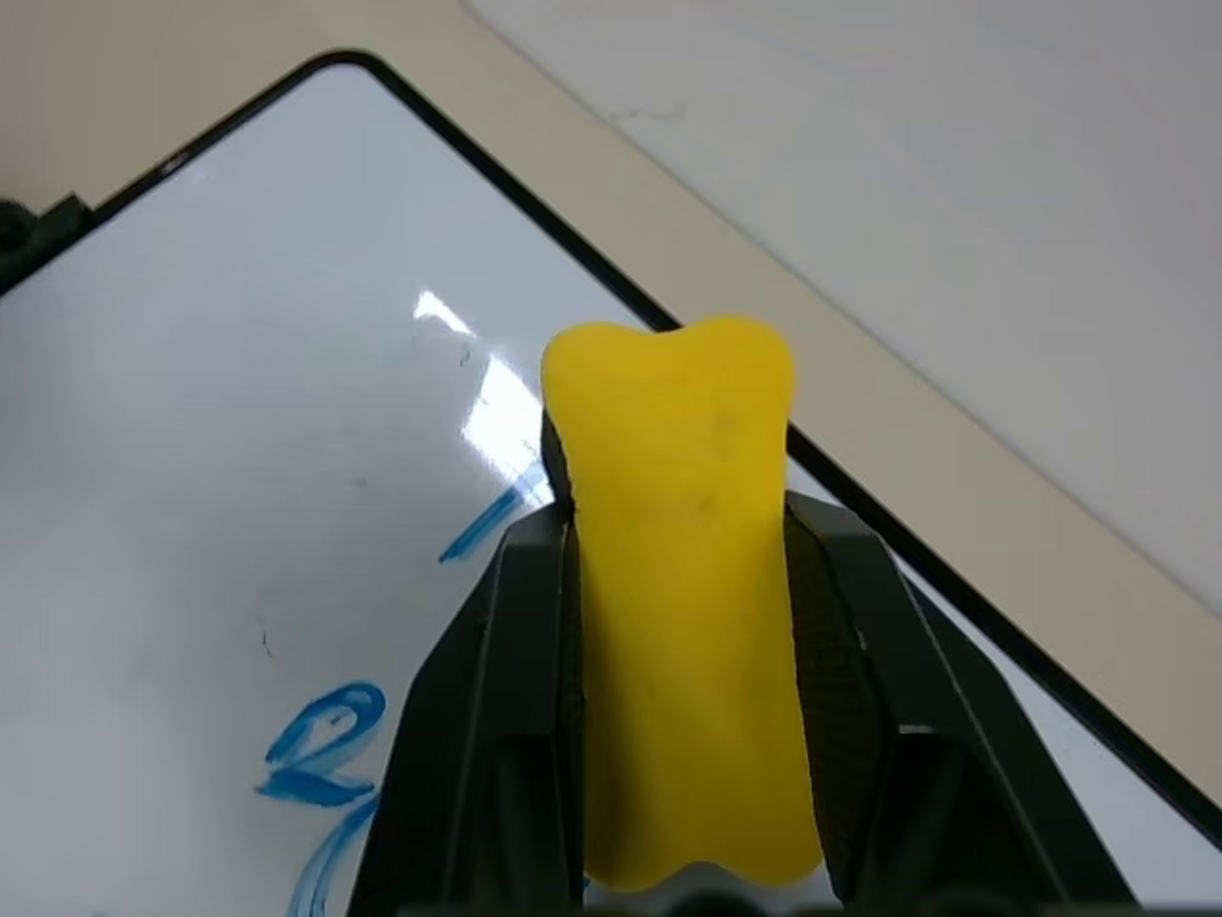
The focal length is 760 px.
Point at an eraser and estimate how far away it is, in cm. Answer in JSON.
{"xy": [686, 575], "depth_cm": 8.6}
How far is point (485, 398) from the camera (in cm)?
13.8
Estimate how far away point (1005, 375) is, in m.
0.135
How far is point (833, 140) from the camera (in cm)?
15.5
